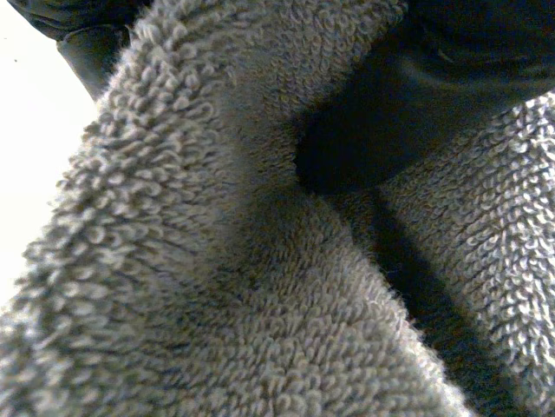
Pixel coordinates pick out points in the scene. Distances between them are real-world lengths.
The straight-line distance between the point at (64, 114) and the point at (1, 256) is 8.9 inches.
In camera coordinates, the point at (2, 196) has a depth of 18.9 inches.
The camera depth at the point at (33, 65) is 18.8 inches.
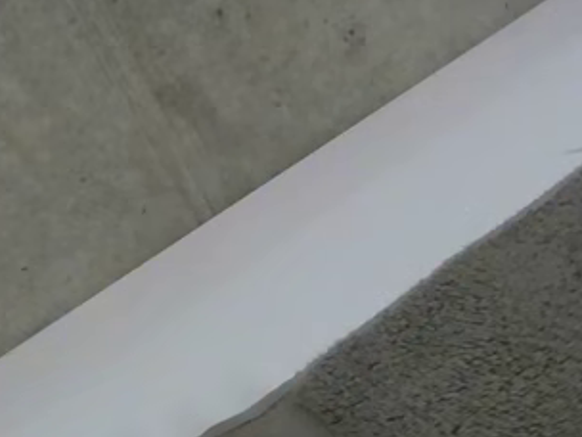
The straight-line distance between the point at (41, 104) and the point at (527, 14) is 20.0 inches.
In camera coordinates, the point at (278, 117) has a depth of 27.2 inches.
The camera depth at the point at (257, 54) is 26.7 inches.
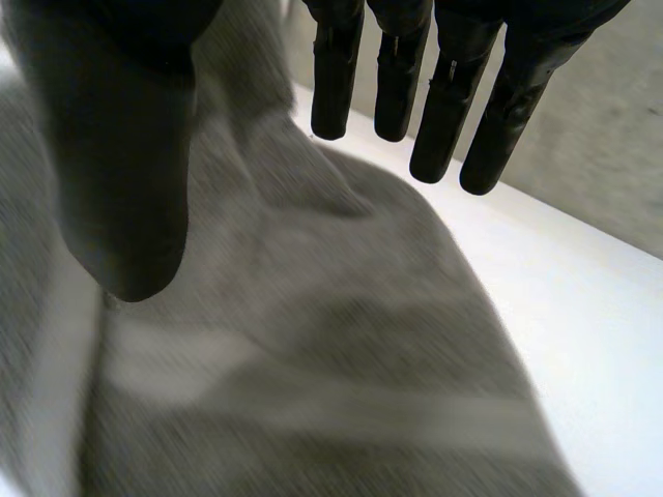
The straight-line distance between the point at (459, 146) and the point at (544, 154) is 5.4 inches.
In camera coordinates, the point at (301, 107) has a depth of 29.1 inches.
The camera depth at the point at (600, 237) is 22.1 inches.
